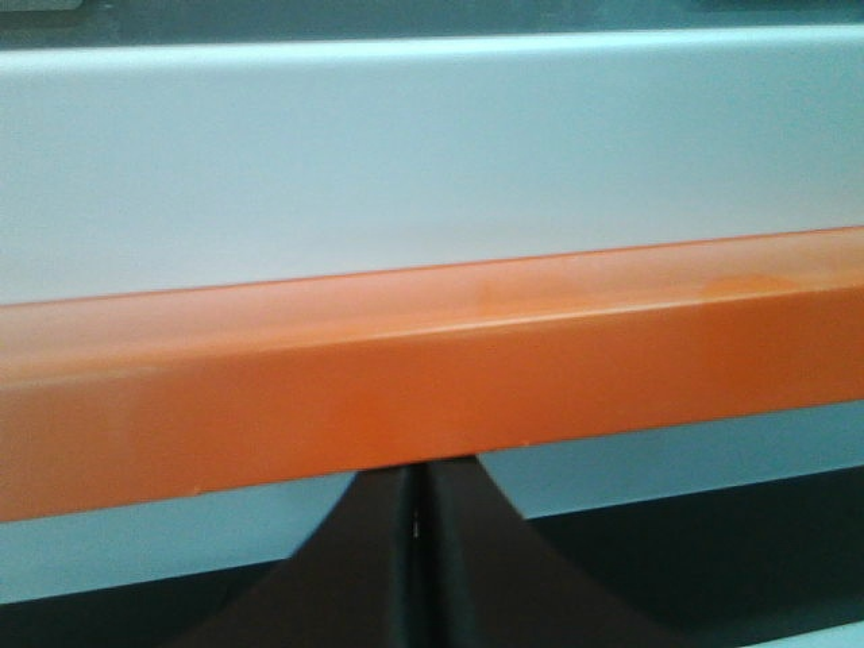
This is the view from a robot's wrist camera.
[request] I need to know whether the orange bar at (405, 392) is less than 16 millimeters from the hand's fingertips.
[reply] No.
